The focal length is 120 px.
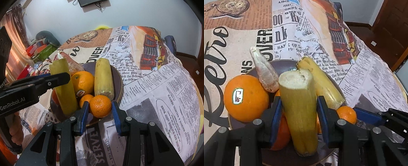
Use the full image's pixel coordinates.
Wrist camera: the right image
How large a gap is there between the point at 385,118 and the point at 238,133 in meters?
0.183

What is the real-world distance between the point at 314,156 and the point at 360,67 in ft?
0.787

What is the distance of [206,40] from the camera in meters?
0.221

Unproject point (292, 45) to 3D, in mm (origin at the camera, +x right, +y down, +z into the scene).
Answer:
(-32, -92, 281)

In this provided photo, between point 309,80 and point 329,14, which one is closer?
point 309,80

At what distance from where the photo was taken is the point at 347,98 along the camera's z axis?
0.227 m

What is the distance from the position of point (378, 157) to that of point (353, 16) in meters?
1.978

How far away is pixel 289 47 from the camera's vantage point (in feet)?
0.901

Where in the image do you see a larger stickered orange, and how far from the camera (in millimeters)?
[246,98], 131 millimeters

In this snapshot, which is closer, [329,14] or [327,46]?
[327,46]

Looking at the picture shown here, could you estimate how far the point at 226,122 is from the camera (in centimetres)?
15.4

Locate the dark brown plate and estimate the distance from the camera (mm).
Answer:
(285, 159), 138 mm

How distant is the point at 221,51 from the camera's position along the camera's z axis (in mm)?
222

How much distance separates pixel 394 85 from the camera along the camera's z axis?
0.289 meters

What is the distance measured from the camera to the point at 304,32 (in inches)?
12.36

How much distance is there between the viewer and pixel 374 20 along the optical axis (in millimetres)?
1673

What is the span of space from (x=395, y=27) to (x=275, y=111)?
82.77 inches

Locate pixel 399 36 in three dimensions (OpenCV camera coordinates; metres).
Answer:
(1.481, -0.663, 1.339)

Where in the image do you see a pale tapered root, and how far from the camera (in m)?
[265, 72], 0.128 m

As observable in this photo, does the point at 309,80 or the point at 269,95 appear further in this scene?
the point at 269,95
